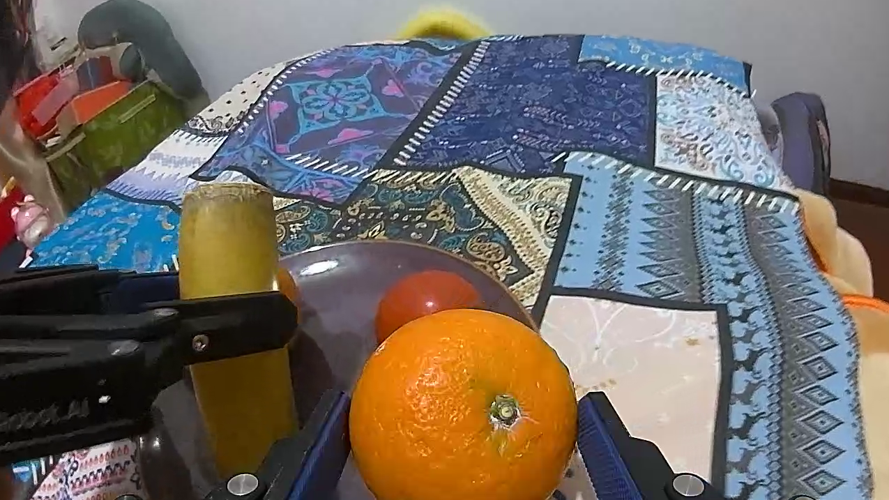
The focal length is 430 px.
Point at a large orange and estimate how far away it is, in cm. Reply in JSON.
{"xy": [464, 404], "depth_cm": 9.9}
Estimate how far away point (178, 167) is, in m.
0.369
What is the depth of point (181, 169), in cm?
36.5
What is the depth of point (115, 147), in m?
1.001
